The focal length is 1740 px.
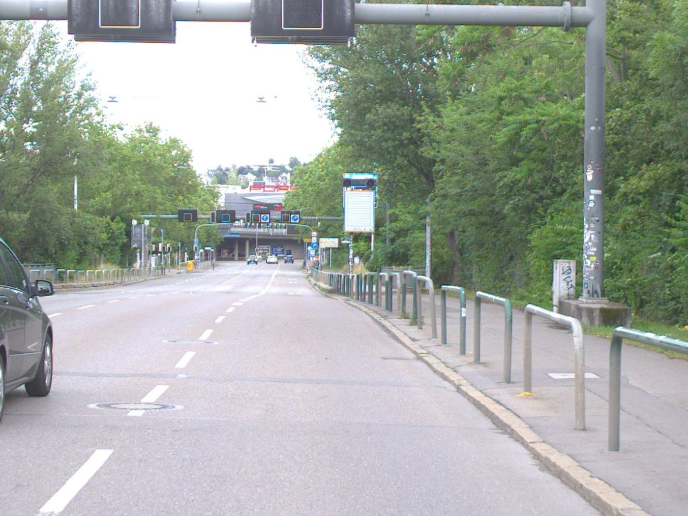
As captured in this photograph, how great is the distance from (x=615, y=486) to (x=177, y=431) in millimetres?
4248

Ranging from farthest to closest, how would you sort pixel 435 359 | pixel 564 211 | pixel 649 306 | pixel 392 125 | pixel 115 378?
pixel 392 125, pixel 564 211, pixel 649 306, pixel 435 359, pixel 115 378

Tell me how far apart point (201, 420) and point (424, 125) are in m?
58.6

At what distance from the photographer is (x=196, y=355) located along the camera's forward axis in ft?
74.8

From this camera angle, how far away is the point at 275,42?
101 feet

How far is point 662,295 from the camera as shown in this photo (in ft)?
110

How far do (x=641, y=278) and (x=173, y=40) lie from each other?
11.0 metres

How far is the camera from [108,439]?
43.3ft

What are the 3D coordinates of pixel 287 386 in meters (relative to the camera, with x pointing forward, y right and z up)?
(18.57, -0.60, -1.36)

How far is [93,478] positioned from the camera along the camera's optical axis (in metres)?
11.2

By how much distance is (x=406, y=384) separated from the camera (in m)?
19.3

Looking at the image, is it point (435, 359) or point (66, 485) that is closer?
point (66, 485)

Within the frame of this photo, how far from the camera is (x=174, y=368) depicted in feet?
67.3

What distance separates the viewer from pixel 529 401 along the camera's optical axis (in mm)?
16460

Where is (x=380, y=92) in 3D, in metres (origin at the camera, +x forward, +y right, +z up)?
(73.99, 1.53, 6.99)

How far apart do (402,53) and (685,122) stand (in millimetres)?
40495

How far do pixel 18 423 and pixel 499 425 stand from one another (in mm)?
4146

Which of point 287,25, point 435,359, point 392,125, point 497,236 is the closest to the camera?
point 435,359

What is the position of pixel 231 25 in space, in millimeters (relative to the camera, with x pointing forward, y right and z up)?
(30735, -1996, 4081)

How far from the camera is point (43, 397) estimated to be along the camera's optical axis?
50.5 ft

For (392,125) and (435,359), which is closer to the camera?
(435,359)

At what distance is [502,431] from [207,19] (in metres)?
17.1

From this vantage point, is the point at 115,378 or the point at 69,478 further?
the point at 115,378
